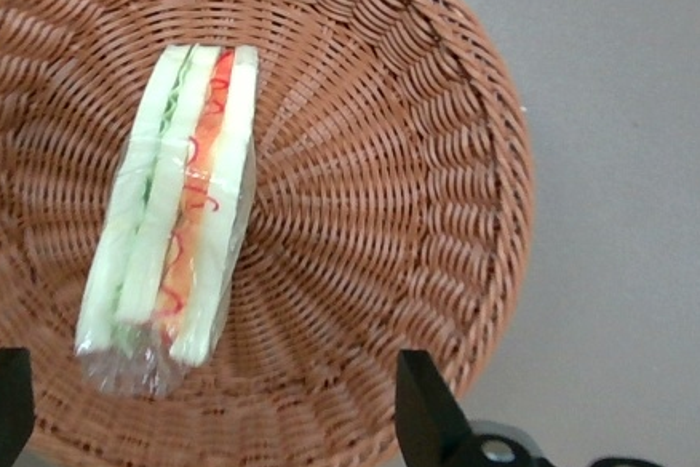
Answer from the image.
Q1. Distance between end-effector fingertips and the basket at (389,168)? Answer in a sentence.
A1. I estimate 181 millimetres.

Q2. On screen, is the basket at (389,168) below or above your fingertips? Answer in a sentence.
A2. The basket at (389,168) appears above the fingertips in the camera image.

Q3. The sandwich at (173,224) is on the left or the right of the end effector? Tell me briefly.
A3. Going by the photo, left.

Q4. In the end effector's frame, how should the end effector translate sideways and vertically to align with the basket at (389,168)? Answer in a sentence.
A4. The gripper should go 77 millimetres to the right and 21 millimetres up.

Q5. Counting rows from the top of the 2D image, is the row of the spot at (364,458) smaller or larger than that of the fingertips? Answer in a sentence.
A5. The row number is larger for the spot at (364,458).

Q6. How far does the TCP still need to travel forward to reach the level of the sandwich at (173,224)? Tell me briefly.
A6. Approx. 76 millimetres.

